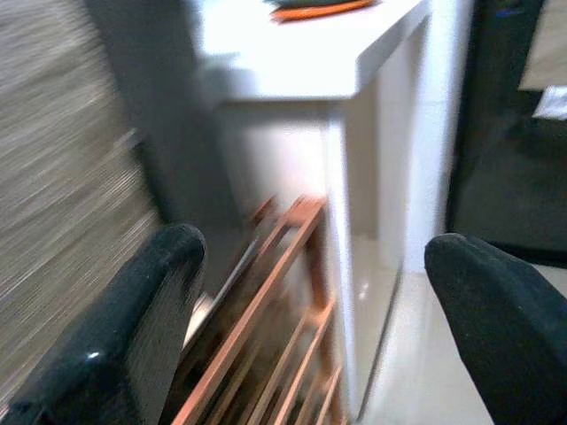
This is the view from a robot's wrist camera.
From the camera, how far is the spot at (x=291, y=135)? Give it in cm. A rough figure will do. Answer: 39 cm
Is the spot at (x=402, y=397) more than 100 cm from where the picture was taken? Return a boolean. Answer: False
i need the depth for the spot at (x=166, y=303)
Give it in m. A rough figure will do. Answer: 0.07 m
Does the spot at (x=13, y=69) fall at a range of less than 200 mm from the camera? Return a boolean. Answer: True
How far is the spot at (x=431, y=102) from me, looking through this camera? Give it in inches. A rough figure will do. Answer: 31 in
